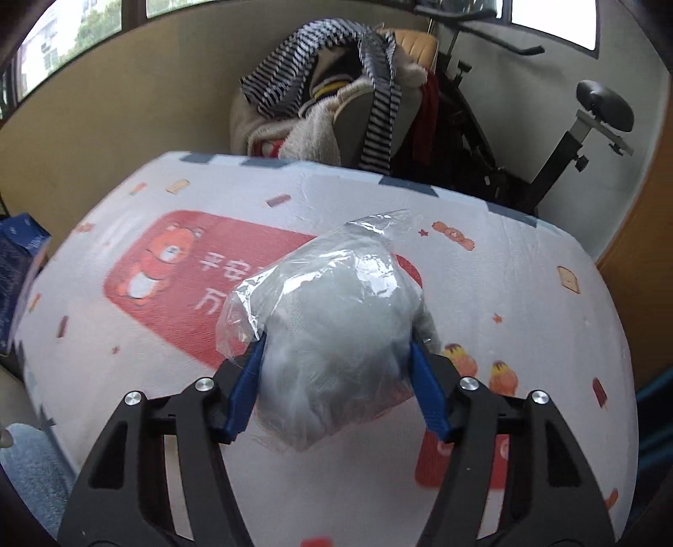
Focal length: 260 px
(1) is the spot at (178, 329) more distant from the lens than the spot at (153, 96)
(Y/N)
Solution: N.
(2) How far from the camera would you say the spot at (502, 198) is? No need to be exact. Answer in a sentence.
Solution: In this image, the depth of the spot at (502, 198) is roughly 64 centimetres.
(3) Tell me the distance from the camera to the spot at (289, 146). No need to be exact. Answer in a sentence.
Solution: The spot at (289, 146) is at a depth of 59 centimetres.
